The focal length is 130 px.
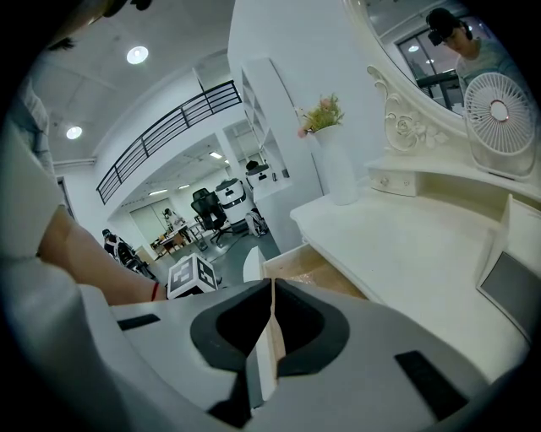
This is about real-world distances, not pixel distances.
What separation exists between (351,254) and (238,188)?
97.00 inches

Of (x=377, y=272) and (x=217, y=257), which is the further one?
(x=217, y=257)

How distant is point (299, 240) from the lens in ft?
4.28

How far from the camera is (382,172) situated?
30.6cm

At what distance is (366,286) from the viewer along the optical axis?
0.478 feet

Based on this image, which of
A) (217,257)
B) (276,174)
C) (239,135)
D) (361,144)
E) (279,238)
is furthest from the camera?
(239,135)

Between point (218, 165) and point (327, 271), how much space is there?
14.029ft

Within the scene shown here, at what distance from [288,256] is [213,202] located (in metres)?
2.33

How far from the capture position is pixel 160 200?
3789 millimetres

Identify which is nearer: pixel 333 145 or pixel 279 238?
pixel 333 145

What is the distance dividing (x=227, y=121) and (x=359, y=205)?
3433mm

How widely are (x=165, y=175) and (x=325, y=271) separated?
4.89m

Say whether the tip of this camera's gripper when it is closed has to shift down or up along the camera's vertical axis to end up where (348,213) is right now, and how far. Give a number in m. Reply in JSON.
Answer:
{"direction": "up", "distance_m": 0.063}

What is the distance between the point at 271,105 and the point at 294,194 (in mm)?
774

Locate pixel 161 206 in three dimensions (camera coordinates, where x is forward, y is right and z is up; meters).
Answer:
(3.840, -4.143, 0.383)

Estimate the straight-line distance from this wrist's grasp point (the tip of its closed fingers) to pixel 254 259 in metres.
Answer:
0.29

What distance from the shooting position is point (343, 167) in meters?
0.33

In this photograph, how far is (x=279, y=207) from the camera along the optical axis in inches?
44.96

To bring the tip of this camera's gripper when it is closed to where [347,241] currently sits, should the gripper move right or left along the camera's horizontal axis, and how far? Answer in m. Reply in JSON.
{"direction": "right", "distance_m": 0.164}

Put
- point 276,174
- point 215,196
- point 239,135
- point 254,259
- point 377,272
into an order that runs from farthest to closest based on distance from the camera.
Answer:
point 239,135 > point 215,196 > point 276,174 > point 254,259 > point 377,272

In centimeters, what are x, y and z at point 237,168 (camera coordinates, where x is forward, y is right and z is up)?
(293.5, -86.4, 118.0)

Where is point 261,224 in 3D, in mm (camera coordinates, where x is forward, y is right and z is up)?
(2119, -183, -126)

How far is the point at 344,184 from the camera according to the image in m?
0.35

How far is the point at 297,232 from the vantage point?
126.1cm

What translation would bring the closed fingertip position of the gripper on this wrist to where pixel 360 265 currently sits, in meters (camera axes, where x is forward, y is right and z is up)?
(0.073, 0.153, -0.028)

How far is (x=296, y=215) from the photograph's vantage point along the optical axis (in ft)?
1.52
